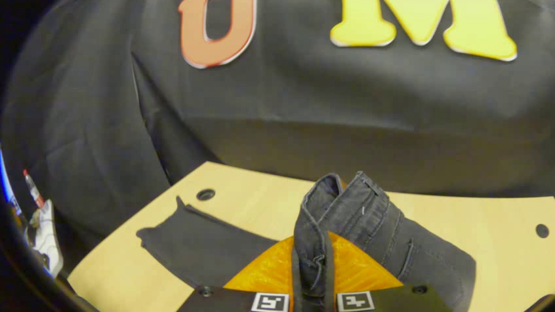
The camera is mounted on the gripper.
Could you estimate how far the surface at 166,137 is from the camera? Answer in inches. 27.6 in.
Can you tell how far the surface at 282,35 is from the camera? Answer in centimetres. 34.9 cm.
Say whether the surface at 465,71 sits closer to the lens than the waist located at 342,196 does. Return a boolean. False
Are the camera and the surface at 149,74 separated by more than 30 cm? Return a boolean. True
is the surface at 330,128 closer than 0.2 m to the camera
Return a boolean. False
